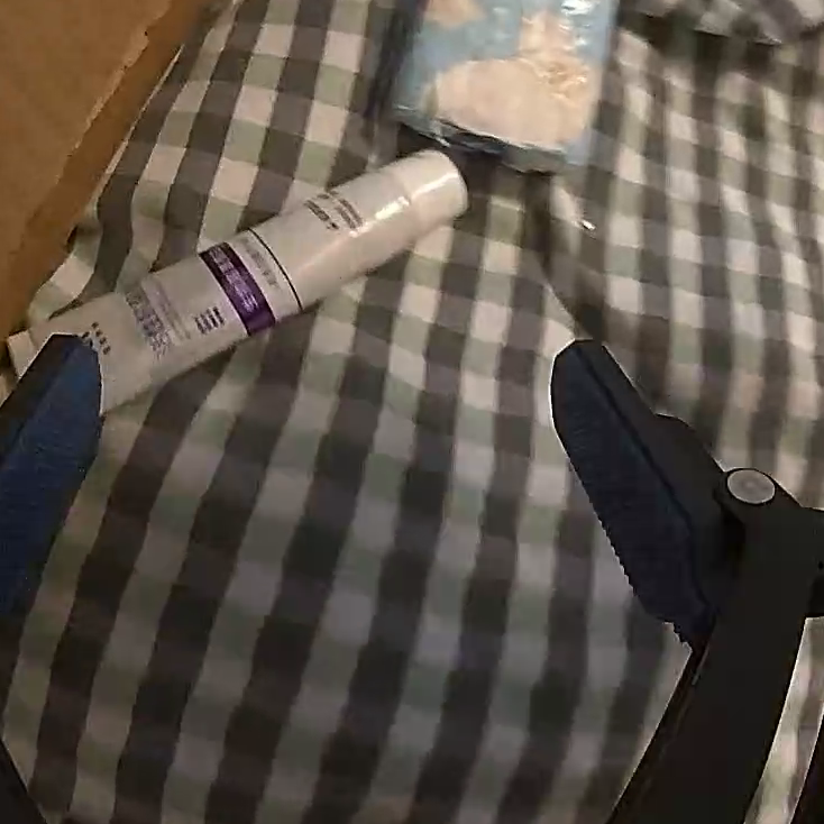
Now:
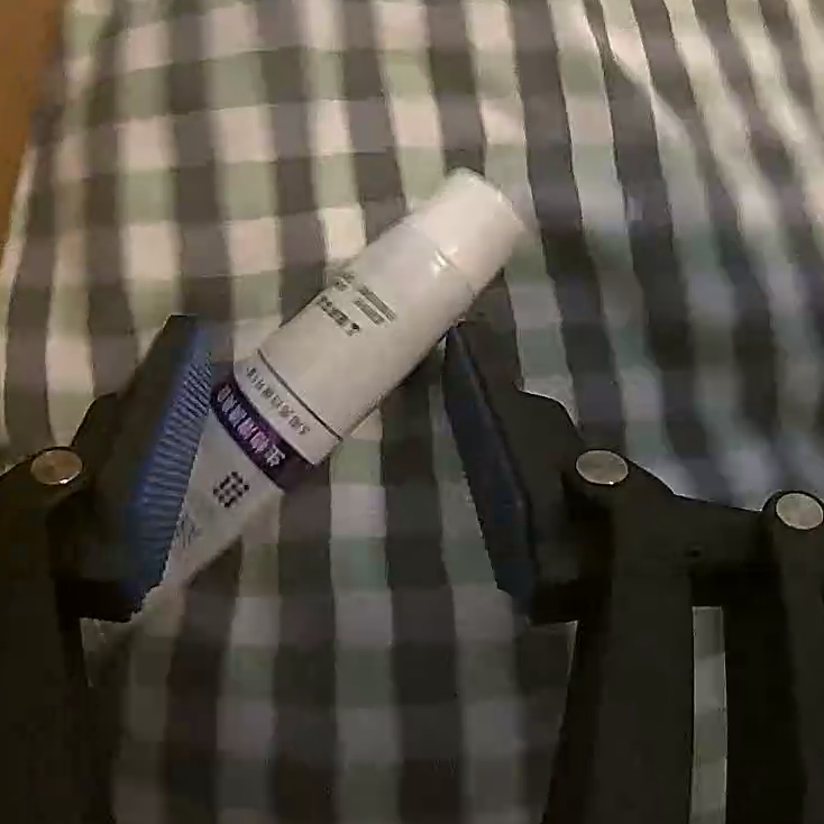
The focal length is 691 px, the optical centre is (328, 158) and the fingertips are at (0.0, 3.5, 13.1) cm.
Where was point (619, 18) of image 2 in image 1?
[627, 81]
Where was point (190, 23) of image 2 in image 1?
out of view
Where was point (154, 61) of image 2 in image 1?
out of view
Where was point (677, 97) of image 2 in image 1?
[651, 149]
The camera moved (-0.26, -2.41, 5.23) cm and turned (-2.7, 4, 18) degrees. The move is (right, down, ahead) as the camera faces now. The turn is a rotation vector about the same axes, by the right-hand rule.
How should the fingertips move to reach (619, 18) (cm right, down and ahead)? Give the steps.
Same point in image 1: (627, 81)
Lens distortion: large, but it mostly cancels out here
Without the rotation = (627, 81) rotated by (2.7, -4, -18) degrees = (532, -29)
Shift in x = 532 - 619 = -87 px
Pixels from centre = 532 - 328 = 204 px
Depth = (focal length * move right - pixels from centre * move ahead) / shift = (691 * (-0.26) - 204 * 5.23) / (-87) = (-179.66 - 1066.92) / (-87) = -1246.58 / (-87) = 14.3 cm
Right of the camera ≈ 6.6 cm
Down from the camera ≈ -3.2 cm
Offset = (right, down, depth) - fingertips = (6.6, -3.2, 14.3) - (0.0, 3.5, 13.1) = (6.6, -6.7, 1.2) cm
Between the fingers? no
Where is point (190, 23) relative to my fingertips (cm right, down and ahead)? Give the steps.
Same point in image 1: out of view, so can't triangulate
Depth ≈ 13.8 cm
Right of the camera = (x - centre x) * depth / focal length = (190 - 328) * 13.8 / 691 = -2.8 cm
Down from the camera = (y - centre y) * depth / focal length = (23 - 158) * 13.8 / 691 = -2.7 cm
Offset = (right, down, depth) - fingertips = (-2.8, -2.7, 13.8) - (0.0, 3.5, 13.1) = (-2.8, -6.2, 0.7) cm
Between the fingers? no
